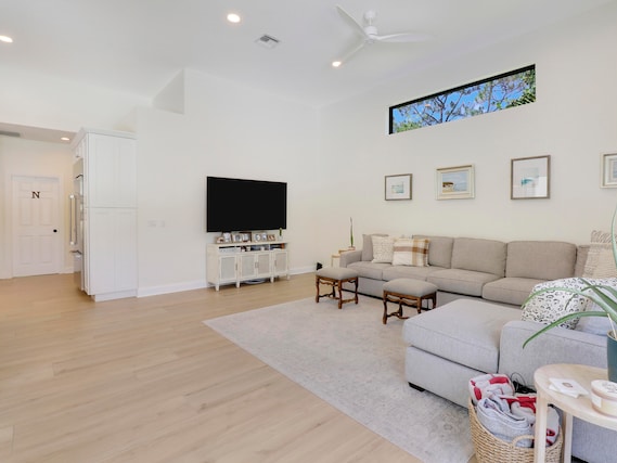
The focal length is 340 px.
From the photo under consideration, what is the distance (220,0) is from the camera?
3.59m

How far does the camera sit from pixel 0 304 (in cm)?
466

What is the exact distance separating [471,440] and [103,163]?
517cm

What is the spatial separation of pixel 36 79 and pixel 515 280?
24.6ft

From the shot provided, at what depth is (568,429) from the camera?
150cm

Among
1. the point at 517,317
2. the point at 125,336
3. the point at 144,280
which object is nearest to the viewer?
the point at 517,317

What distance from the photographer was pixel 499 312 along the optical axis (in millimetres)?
2466

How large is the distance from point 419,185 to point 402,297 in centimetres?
231

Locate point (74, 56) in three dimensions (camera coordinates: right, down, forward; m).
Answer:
(-3.33, -2.49, 4.91)

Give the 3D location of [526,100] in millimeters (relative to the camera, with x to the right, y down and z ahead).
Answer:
(2790, -1677, 4181)

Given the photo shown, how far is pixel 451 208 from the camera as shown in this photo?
4.92 metres

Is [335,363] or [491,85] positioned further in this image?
[491,85]

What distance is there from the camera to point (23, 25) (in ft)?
13.6

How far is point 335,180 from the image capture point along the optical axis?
679 cm

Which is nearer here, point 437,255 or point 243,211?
point 437,255

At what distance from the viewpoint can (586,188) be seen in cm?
365

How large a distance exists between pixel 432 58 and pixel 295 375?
15.4 feet

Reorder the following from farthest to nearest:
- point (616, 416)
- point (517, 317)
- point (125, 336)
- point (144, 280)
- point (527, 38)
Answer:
point (144, 280), point (527, 38), point (125, 336), point (517, 317), point (616, 416)

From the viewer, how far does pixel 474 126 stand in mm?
4625

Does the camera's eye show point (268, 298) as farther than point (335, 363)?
Yes

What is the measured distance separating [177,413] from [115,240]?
352 cm

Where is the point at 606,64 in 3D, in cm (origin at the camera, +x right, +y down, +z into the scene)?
(323, -181, 351)

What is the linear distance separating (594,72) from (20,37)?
6.89m
